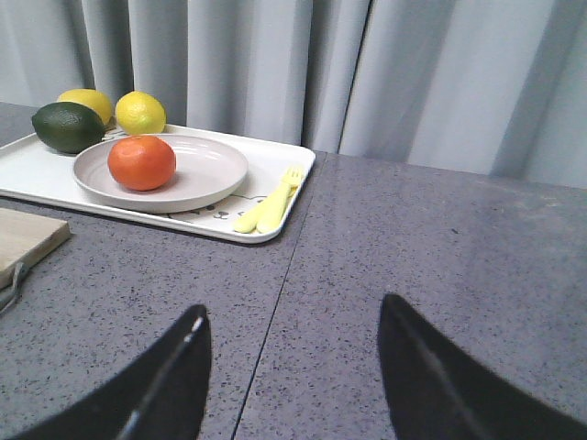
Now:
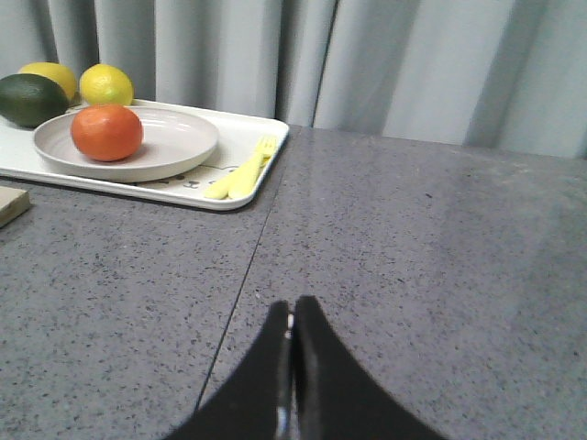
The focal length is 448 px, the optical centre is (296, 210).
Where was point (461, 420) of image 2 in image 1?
out of view
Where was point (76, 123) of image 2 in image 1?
[113, 154]
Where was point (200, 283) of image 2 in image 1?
[229, 322]
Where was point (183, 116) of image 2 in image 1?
[214, 143]
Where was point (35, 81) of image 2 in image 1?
[74, 109]
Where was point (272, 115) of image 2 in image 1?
[299, 140]
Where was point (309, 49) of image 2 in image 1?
[337, 78]
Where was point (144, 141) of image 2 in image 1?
[176, 170]
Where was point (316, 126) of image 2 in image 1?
[342, 153]
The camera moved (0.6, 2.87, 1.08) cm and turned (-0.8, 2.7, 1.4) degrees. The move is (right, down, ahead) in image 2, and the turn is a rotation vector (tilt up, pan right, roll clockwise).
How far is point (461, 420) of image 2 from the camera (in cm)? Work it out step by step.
Match in image 1: out of view, so can't triangulate
Depth: about 24.6 cm
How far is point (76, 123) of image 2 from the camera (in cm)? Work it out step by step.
Match in image 1: (113, 154)
Lens distortion: small
Corrected for the turn = (113, 154) rotated by (0.8, -2.7, -1.4) degrees = (86, 151)
Shift in y = 151 - 123 = 28 px
Pixels from centre = 151 - 210 = -59 px
Depth = (focal length * move down - pixels from centre * move ahead) / shift = (448 * 2.87 - (-59) * 1.08) / 28 = (1285.76 - (-63.72)) / 28 = 1349.48 / 28 = 48.2 cm
